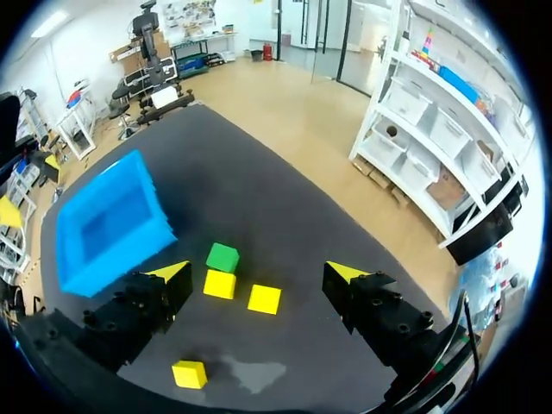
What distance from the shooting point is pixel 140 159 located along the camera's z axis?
238mm

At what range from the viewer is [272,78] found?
2.315 m

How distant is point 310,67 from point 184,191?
11.634 ft

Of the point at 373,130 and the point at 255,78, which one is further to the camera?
the point at 255,78

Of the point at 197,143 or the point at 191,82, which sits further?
the point at 191,82

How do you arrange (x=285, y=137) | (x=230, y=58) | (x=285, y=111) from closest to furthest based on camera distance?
(x=285, y=137), (x=285, y=111), (x=230, y=58)

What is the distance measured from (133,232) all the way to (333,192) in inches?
47.30

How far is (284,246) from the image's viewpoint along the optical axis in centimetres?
23.9

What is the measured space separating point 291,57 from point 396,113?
301.5 cm

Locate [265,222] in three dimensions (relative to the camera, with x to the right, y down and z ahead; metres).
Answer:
(0.000, 0.030, 0.258)

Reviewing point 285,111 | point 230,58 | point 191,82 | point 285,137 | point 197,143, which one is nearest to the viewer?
point 197,143

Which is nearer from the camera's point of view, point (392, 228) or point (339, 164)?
point (392, 228)

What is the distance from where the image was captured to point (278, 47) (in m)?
2.755

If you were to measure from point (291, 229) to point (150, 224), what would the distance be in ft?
0.606

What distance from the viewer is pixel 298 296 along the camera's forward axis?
0.201 m

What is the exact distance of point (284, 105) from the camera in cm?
181.2

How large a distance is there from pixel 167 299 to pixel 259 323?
6.29 inches

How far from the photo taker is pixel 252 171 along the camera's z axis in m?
0.312

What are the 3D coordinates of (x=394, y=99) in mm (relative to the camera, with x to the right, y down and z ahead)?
(805, -632, 788)

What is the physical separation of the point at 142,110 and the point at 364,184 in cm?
246.5

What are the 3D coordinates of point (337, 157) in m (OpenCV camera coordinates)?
(0.591, -0.357, 1.377)

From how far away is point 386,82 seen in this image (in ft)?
2.595

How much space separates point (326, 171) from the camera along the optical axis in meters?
1.297
